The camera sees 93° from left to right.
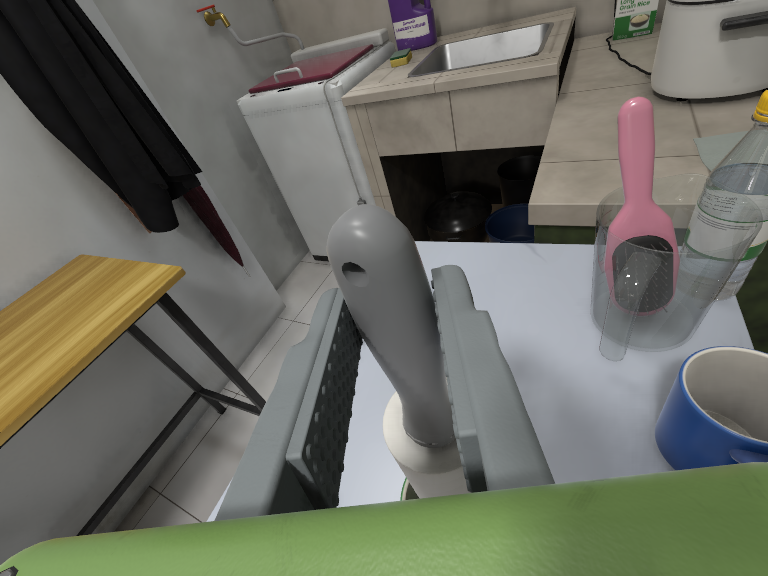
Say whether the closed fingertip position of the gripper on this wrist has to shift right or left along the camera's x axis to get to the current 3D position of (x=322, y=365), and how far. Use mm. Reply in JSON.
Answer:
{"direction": "left", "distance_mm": 21}

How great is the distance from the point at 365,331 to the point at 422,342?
19 millimetres

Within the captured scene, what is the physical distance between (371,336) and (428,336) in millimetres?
19

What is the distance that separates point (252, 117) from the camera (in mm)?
1498

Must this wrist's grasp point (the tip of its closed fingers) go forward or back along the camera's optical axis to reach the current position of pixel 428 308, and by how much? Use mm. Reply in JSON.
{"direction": "back", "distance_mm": 32}

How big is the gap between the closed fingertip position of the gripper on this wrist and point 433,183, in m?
1.804

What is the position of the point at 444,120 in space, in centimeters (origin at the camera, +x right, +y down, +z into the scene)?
(19.1, -52.9, 115.1)

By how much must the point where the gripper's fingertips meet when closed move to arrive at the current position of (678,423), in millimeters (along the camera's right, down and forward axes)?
(222, 106, 135)

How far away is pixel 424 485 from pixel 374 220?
5.51 inches

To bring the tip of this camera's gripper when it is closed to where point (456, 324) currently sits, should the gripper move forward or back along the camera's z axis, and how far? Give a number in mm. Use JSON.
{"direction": "back", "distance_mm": 53}

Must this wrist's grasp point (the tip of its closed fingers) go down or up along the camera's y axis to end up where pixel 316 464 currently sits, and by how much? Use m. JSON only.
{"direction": "down", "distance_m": 0.037}

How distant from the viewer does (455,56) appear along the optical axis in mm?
1410

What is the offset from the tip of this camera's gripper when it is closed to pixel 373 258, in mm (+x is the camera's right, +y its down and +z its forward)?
(-8, -7, -50)

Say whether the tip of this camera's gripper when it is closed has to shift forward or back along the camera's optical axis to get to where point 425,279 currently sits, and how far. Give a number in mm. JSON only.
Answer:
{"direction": "back", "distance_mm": 37}

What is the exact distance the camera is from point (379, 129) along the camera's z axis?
1263 millimetres

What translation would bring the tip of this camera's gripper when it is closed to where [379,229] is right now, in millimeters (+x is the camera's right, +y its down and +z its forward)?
(-6, -14, -51)

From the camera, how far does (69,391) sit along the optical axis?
3.438ft

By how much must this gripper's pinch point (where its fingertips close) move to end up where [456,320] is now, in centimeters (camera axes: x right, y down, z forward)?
(1.4, 0.9, -5.1)

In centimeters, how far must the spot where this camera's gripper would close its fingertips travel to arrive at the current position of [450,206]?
158.2

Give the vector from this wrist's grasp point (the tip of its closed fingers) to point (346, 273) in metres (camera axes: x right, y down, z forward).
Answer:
(-0.016, -0.003, -0.040)
